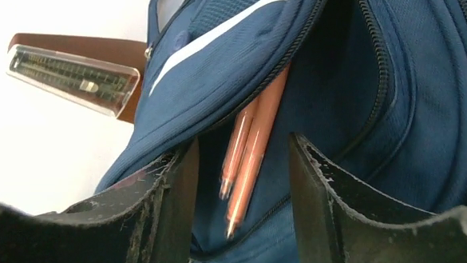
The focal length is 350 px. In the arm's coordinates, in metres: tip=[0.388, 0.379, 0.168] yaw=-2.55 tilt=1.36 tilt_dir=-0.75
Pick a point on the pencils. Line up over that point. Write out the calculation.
Pencils: at (254, 145)
Going straight down, the gripper lands at: (244, 139)
Gap right in the picture ≈ -0.014 m (as if seen from straight overhead; perspective puts the point's pixel right of the landing spot)
Gap up in the picture ≈ 0.002 m
Picture right, in the arm's axes = (cos(yaw), sin(yaw)) = (cos(-2.55), sin(-2.55)) = (-0.830, -0.558)
Picture up, in the arm's axes = (-sin(yaw), cos(yaw)) = (0.558, -0.830)
Move = gap right × picture right + gap up × picture up = -0.014 × (-0.830, -0.558) + 0.002 × (0.558, -0.830) = (0.013, 0.006) m
New position = tip + move = (0.388, 0.379) + (0.013, 0.006) = (0.401, 0.385) m
Distance to move = √(0.013² + 0.006²) = 0.014 m
Already lined up (within 0.02 m)? 0.014 < 0.02, so yes
